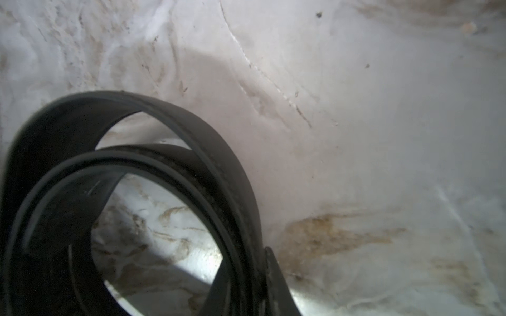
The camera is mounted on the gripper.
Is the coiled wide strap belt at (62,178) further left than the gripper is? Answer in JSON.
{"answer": true}
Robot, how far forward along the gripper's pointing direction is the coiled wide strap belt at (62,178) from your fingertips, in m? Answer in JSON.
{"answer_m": 0.011}
